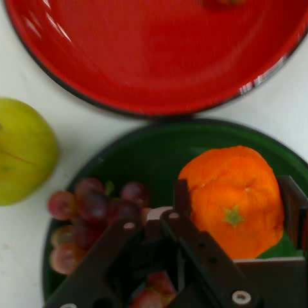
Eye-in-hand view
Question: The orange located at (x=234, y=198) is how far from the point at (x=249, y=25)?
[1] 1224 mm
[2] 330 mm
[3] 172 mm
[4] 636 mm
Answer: [3]

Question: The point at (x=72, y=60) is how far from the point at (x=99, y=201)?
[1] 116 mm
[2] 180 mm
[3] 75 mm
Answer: [1]

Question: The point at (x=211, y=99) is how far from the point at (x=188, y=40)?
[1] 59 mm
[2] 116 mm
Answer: [1]

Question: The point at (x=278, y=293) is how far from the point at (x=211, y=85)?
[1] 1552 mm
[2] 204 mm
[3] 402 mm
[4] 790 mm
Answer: [2]

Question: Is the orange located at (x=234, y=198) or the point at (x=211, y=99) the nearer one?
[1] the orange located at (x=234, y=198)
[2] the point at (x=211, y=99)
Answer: [1]

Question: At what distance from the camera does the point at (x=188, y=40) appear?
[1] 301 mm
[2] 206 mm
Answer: [1]

